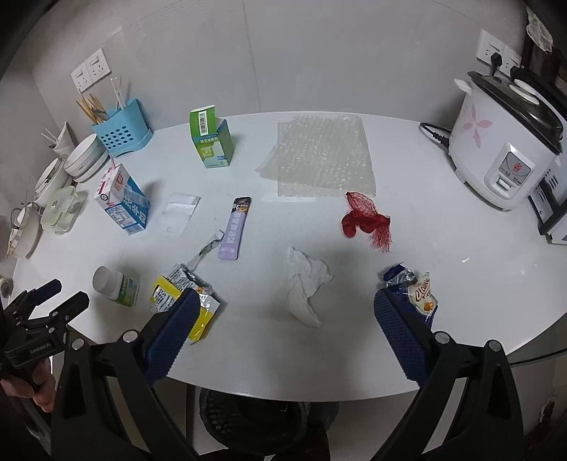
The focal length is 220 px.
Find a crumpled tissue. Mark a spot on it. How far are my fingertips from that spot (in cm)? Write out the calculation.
Where the fingertips would meet: at (290, 291), depth ≈ 12.9 cm
Crumpled tissue: at (307, 284), depth ≈ 25.7 cm
Ahead = object depth − fingertip depth = 25.7 − 12.9 = 12.8 cm
Right of the fingertips ≈ 2.1 cm
Down from the fingertips ≈ 2.7 cm
Distance = √(ahead² + right² + down²) = √(12.8² + 2.1² + 2.7²) = 13.2 cm
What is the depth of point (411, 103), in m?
0.40
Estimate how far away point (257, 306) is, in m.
0.25
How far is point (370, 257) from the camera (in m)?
0.27
